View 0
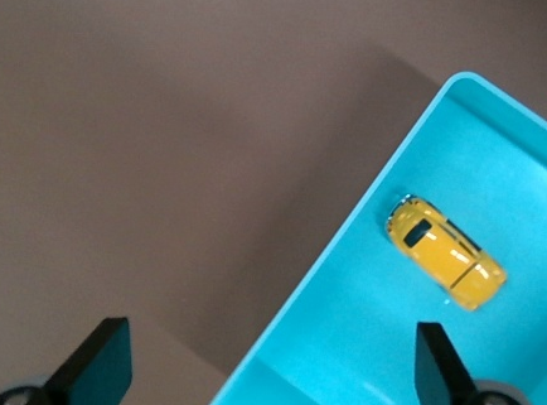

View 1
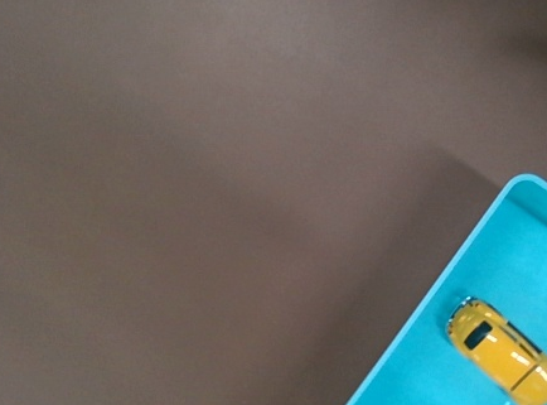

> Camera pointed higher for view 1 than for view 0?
Yes
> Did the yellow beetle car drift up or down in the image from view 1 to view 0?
Up
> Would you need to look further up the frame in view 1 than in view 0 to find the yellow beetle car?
No
